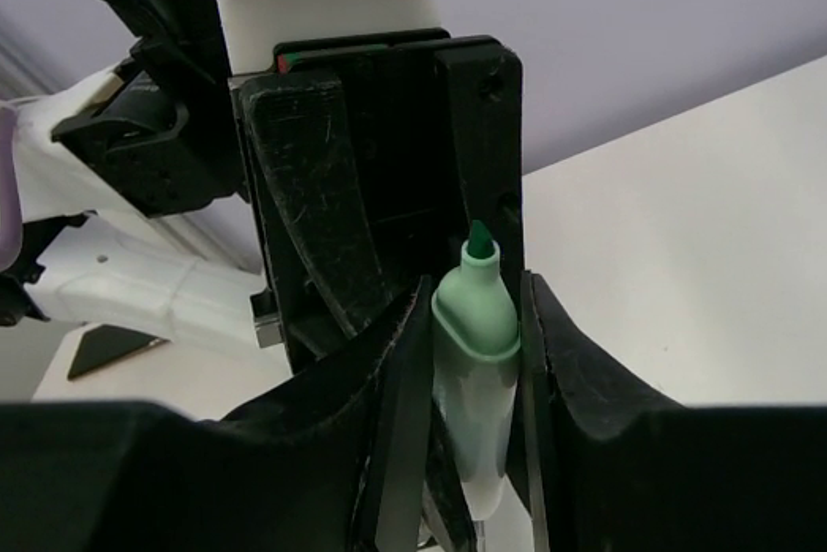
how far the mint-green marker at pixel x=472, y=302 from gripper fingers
0.024 metres.
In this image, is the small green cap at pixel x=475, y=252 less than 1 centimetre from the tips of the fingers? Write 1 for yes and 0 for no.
0
